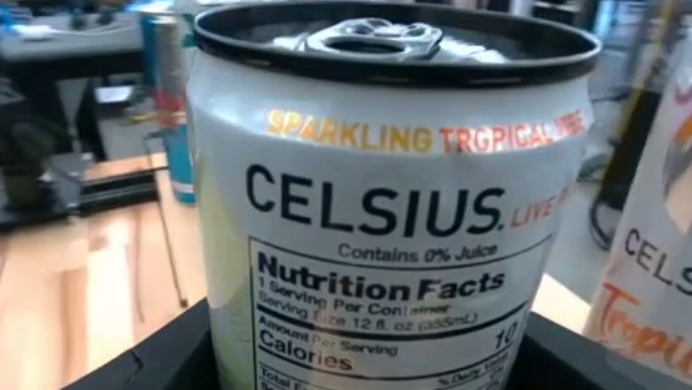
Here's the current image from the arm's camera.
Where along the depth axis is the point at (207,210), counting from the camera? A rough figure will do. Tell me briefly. About 7 centimeters.
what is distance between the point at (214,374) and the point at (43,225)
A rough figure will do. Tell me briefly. Roughly 64 centimeters.
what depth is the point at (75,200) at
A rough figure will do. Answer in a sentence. The depth is 61 centimeters.
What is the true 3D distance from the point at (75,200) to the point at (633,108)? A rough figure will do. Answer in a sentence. It's about 214 centimeters.
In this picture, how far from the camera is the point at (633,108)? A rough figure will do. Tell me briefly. 206 centimeters.
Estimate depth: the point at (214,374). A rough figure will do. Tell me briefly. Close to 8 centimeters.
